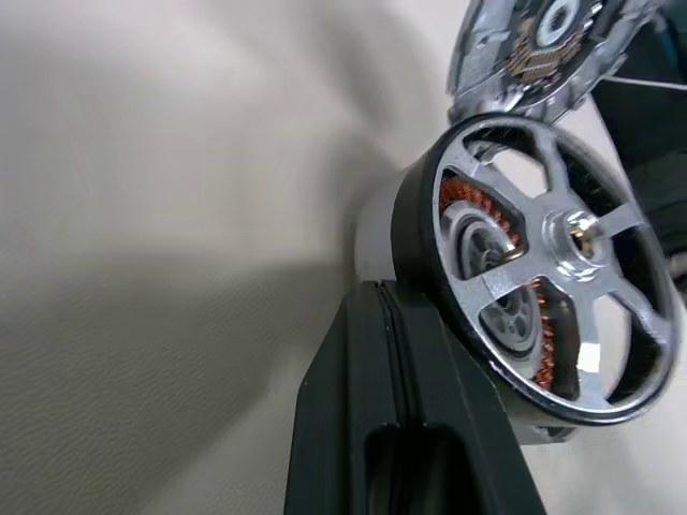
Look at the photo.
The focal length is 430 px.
The Euclidean distance from the lid at 543,48 to the spot at pixel 38,395 measures 15.9 cm.
In this image, the depth of the spot at pixel 60,62 is roughly 8.7 cm.
Along the camera's viewing axis, the spot at pixel 408,259 is 10.1 cm out.
The spot at pixel 384,366 has a depth from the camera of 6.5 cm.
The spot at pixel 421,260 appears at a camera distance of 9.7 cm.
Seen from the camera, the lid at 543,48 lies at a depth of 13.5 cm.
The spot at pixel 506,83 appears at a camera distance of 13.2 cm.
The spot at pixel 38,395 has a depth from the camera of 6.6 cm.
